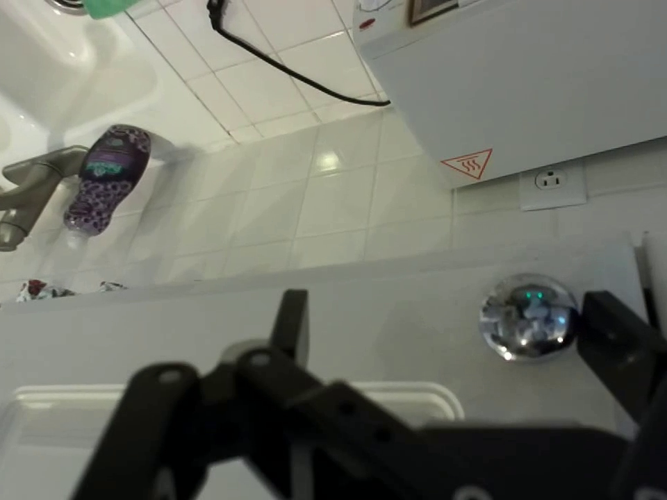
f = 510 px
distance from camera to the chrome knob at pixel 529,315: 16.8 cm
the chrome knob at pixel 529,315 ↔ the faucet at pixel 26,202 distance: 105.7 cm
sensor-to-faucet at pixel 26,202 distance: 99.4 cm
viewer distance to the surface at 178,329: 25.3 cm
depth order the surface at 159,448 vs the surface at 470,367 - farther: the surface at 470,367
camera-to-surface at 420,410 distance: 18.1 cm
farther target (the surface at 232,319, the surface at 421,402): the surface at 232,319
